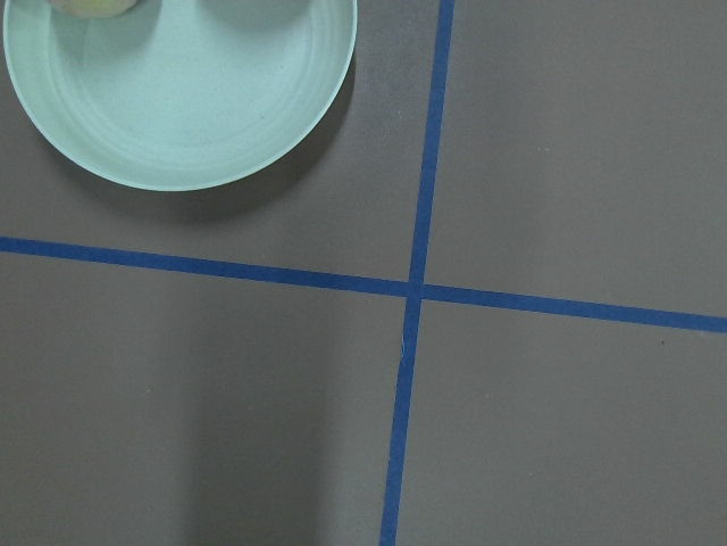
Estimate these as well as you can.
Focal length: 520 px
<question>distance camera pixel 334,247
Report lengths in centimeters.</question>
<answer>35.3</answer>
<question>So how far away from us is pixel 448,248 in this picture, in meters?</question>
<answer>0.353</answer>
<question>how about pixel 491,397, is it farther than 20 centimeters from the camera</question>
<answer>Yes.</answer>
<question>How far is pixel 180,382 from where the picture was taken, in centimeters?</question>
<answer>34.8</answer>
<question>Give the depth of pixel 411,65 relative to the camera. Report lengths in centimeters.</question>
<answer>36.1</answer>
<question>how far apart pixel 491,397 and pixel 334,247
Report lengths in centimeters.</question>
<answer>14.4</answer>
